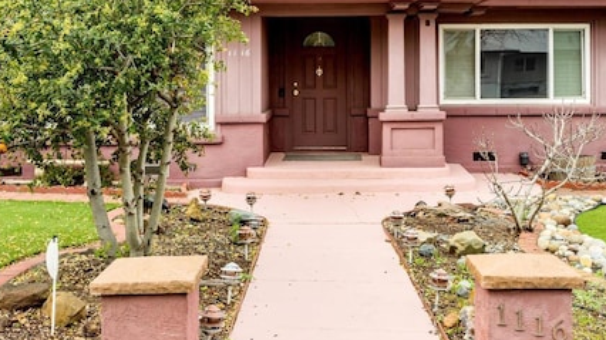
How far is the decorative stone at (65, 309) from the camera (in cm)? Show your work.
Opposite edges: (41, 309), (86, 309)
True span ≈ 28.8 cm
Apparent span = 86 - 41 = 45 px
Focal length ≈ 620 px
Depth = focal length × true span / apparent span = 620 × 28.8 / 45 = 396.8 cm
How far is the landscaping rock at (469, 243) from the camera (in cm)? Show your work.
Opposite edges: (448, 243), (485, 243)
True span ≈ 33.6 cm
Apparent span = 485 - 448 = 37 px
Depth = focal length × true span / apparent span = 620 × 33.6 / 37 = 563.0 cm
